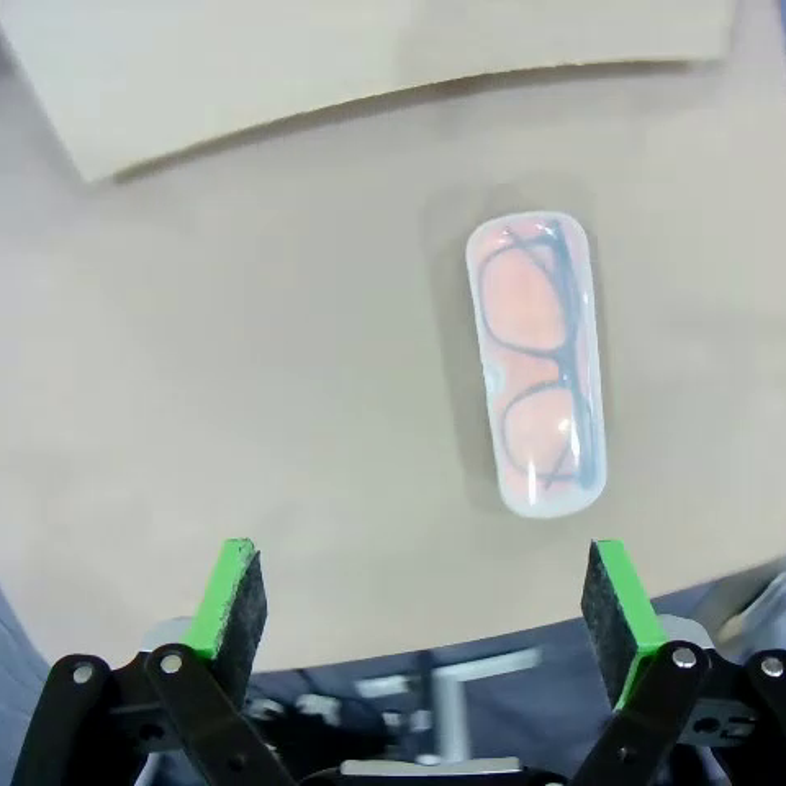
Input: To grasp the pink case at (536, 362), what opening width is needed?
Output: around 6.5 cm
